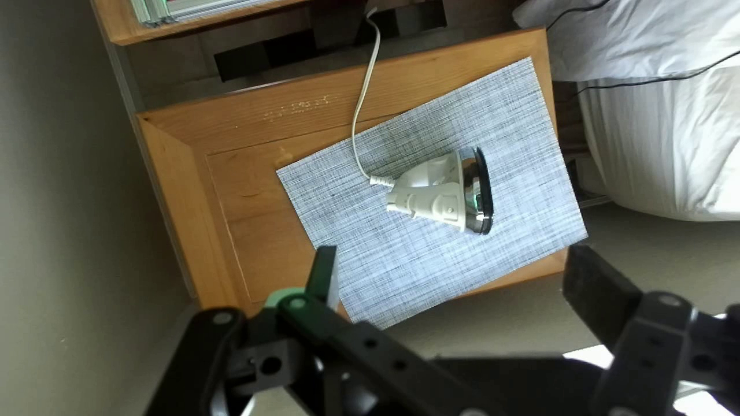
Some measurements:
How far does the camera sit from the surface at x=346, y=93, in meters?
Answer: 0.665
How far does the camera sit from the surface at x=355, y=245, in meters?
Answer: 0.715
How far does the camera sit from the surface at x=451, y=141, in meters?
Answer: 0.687
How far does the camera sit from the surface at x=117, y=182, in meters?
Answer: 1.014
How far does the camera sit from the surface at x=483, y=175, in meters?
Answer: 0.488
